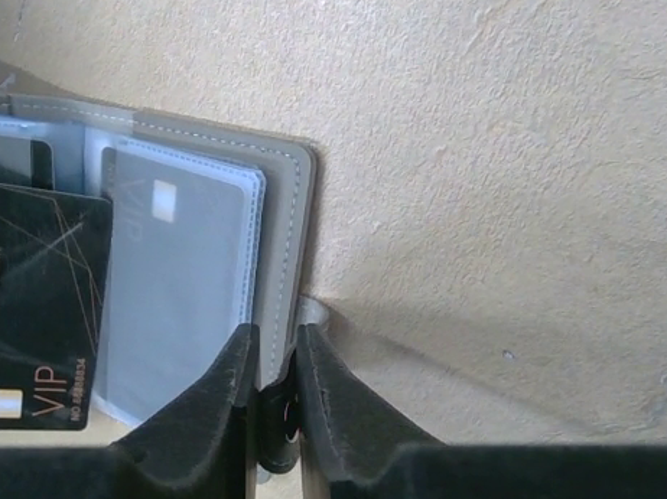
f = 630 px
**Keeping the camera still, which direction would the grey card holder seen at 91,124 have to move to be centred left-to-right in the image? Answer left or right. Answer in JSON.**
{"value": "right"}

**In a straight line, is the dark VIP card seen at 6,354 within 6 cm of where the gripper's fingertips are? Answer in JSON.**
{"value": false}

